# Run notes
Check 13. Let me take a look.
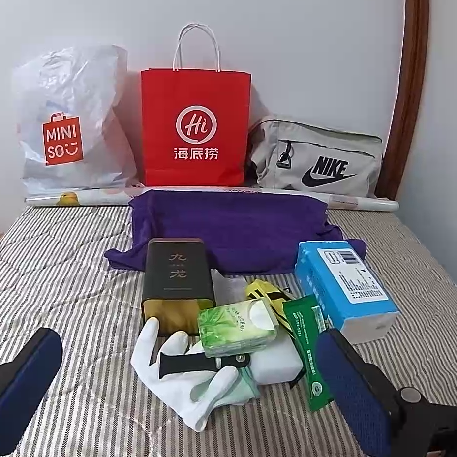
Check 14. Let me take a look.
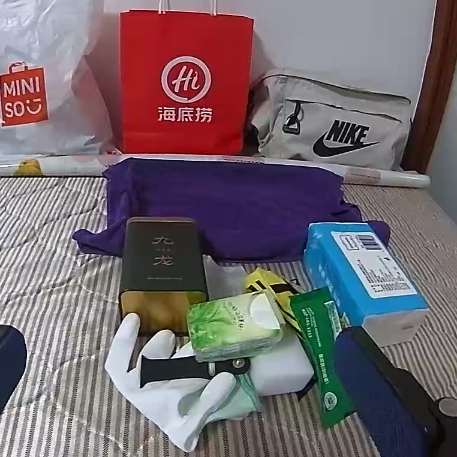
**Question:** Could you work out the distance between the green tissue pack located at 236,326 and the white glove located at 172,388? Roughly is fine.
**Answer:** 3 inches.

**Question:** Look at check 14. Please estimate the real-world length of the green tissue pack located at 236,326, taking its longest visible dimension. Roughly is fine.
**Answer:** 3 inches.

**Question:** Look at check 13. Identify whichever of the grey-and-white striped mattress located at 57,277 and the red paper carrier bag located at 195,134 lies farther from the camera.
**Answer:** The red paper carrier bag.

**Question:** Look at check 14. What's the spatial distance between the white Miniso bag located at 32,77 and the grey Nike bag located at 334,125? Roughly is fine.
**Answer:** 21 inches.

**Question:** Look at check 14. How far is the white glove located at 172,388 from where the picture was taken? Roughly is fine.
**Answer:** 11 inches.

